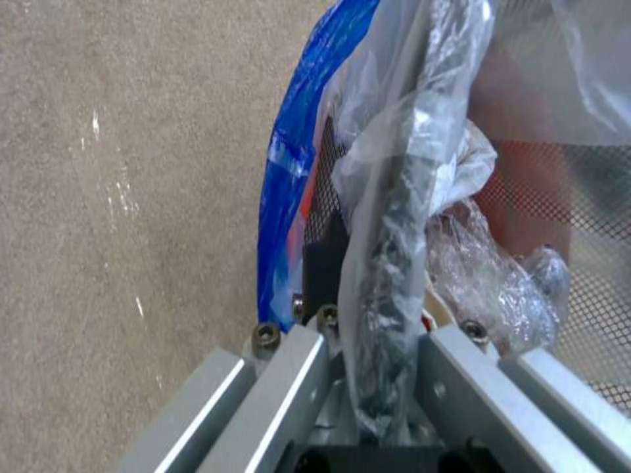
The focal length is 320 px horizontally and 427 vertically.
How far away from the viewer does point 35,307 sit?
0.926 feet

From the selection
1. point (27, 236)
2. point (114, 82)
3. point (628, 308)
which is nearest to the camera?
point (628, 308)

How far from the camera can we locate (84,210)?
301mm

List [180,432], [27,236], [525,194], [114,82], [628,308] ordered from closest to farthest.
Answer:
[180,432] → [628,308] → [525,194] → [27,236] → [114,82]

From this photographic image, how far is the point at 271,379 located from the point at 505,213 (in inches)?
8.69

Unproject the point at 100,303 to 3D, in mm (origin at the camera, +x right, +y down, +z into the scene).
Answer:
(-203, 48, 303)

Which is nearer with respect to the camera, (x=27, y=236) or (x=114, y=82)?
(x=27, y=236)

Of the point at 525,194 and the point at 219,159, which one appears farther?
the point at 219,159

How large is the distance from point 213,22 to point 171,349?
27.6 cm

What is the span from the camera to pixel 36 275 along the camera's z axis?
0.931 ft

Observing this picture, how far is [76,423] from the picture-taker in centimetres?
29.0

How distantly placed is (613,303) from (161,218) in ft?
1.201

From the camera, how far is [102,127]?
12.25 inches

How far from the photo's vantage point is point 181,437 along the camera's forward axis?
65 millimetres

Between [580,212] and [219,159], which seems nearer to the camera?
[580,212]

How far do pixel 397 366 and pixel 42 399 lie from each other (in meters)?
0.337

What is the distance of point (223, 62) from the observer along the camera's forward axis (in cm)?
36.9

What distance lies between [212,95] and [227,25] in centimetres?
6.9

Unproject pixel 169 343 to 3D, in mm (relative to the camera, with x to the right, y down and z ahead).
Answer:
(-149, 82, 328)

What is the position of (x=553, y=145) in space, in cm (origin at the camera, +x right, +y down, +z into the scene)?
(14.7, -4.2, 19.7)

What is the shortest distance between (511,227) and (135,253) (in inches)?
13.15

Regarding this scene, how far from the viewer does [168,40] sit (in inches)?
13.47

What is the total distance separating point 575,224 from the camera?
0.204m
